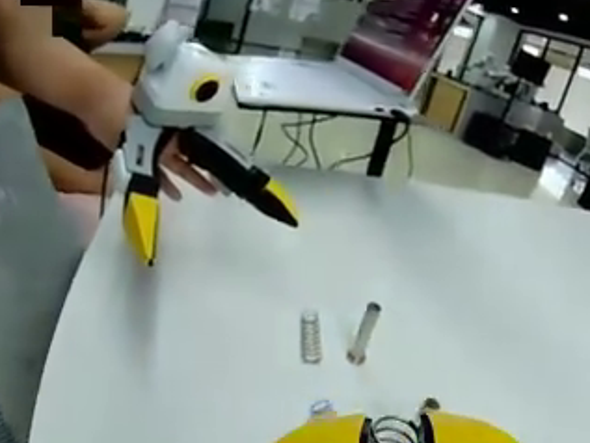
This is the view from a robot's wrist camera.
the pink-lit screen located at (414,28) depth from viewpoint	0.56 meters
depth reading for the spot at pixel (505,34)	4.87 meters
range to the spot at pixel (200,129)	0.35 meters
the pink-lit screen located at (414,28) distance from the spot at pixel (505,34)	5.78 meters
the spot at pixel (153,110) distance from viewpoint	0.29 meters
